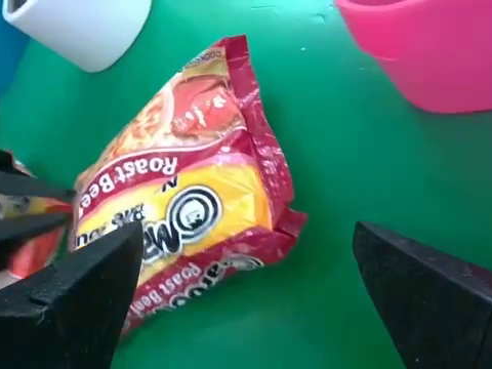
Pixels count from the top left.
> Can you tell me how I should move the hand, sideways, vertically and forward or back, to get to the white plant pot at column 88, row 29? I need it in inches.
left: 4.5 inches, up: 3.1 inches and forward: 7.2 inches
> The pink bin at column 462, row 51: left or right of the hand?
right
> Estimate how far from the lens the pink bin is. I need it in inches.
3.4 inches
